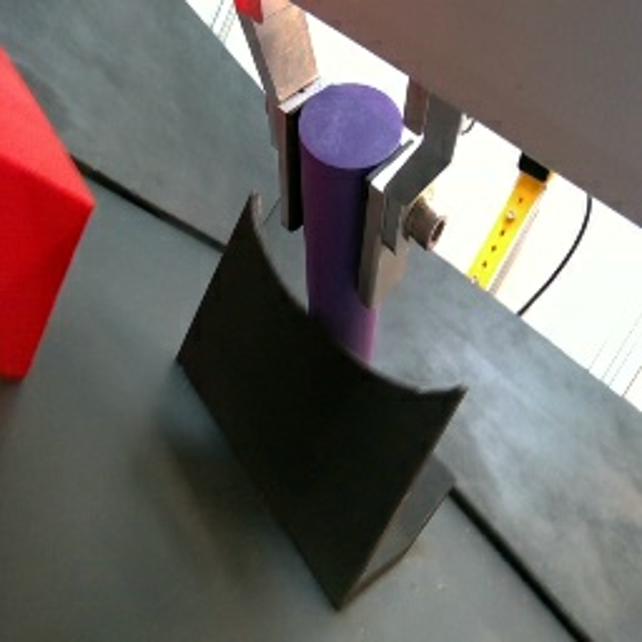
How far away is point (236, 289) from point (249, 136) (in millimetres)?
378

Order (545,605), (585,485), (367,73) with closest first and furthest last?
1. (545,605)
2. (585,485)
3. (367,73)

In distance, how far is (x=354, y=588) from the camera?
14.3cm

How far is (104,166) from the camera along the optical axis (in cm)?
34.0

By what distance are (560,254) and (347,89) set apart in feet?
1.725

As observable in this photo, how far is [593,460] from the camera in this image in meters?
0.350

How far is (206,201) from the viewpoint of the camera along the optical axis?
0.442 m

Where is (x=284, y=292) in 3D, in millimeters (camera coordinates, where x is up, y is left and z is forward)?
(10, 12, 171)

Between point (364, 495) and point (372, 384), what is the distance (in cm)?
3.0

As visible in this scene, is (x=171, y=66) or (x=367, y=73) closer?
(x=171, y=66)

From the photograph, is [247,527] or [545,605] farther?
[545,605]

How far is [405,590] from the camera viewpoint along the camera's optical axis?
17.9cm

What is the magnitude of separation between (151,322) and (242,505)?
10.2cm

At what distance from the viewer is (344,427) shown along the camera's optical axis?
0.148 m

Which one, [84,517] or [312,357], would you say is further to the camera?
[312,357]

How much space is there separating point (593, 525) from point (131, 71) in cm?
50.7

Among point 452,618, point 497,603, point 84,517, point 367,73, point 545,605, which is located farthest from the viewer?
point 367,73

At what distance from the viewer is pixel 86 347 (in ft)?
0.517

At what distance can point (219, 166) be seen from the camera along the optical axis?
465 millimetres

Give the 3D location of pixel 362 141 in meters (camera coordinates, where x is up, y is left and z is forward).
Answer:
(0.040, -0.014, 0.114)

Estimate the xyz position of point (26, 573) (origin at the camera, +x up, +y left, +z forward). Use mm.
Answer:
(-41, 62, 84)

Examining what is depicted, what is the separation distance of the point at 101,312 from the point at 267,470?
0.099m

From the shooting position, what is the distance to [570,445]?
35.8 centimetres
